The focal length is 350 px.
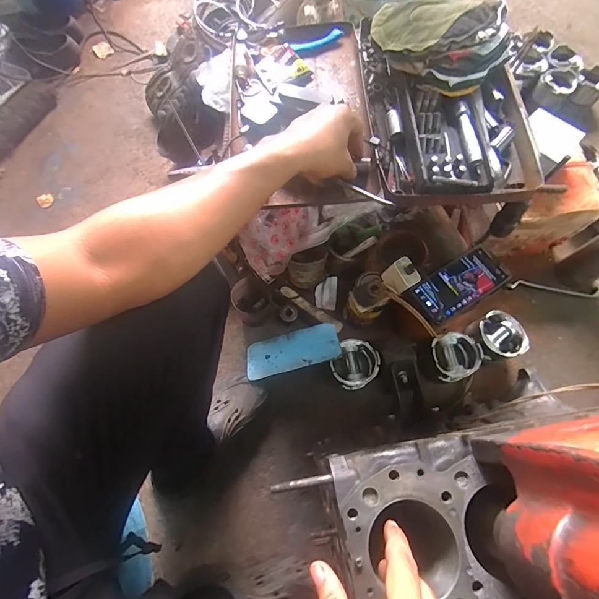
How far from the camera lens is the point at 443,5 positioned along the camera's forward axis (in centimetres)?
48.9

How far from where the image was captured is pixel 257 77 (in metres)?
0.576

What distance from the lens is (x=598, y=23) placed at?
1169 millimetres

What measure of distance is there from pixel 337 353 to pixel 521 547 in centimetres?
40.2

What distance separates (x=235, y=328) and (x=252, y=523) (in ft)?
1.231

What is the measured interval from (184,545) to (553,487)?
1.974ft

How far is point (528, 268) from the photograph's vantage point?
88.9 centimetres

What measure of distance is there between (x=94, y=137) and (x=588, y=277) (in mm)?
1314

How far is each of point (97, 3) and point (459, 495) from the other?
1.676 meters

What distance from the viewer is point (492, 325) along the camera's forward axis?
29.29 inches

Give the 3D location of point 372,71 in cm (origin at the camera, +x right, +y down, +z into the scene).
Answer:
(11.3, -35.3, 55.2)

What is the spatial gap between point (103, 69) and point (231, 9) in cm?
57.9

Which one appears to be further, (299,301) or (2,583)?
(299,301)

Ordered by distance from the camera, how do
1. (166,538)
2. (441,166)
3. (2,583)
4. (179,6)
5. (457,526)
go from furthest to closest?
(179,6) > (166,538) > (441,166) > (457,526) > (2,583)

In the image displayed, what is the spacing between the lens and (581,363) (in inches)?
30.00

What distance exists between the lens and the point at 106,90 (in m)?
1.043

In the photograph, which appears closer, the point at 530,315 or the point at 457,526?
the point at 457,526

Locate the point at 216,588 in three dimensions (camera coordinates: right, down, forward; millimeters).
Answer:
(-130, 448, 537)

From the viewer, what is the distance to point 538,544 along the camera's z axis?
278 mm

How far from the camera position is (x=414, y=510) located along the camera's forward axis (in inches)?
21.86

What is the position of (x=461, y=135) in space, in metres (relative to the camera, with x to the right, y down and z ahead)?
(0.216, -0.220, 0.480)

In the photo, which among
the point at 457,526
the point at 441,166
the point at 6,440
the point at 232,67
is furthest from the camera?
the point at 232,67

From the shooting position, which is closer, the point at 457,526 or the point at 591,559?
the point at 591,559
